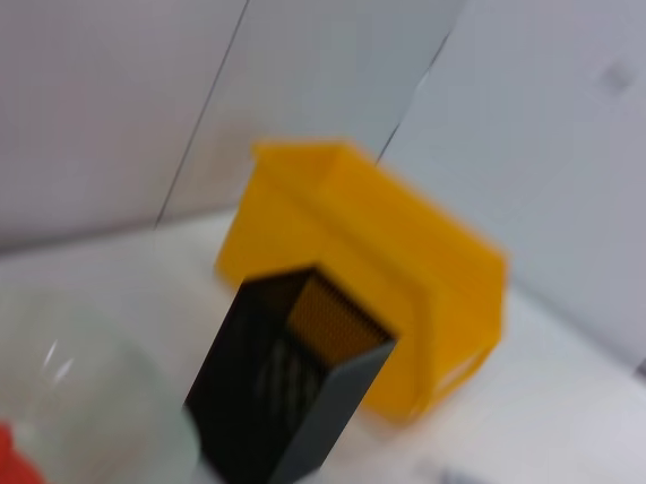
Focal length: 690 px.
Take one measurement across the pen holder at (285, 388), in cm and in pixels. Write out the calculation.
Real size ~ 9.4 cm
Opposite edges: (213, 340), (346, 423)
Size in the image = sqrt((346 - 213)**2 + (423 - 340)**2) = 157 px
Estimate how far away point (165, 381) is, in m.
0.362
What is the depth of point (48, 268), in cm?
49.4
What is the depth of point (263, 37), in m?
0.566
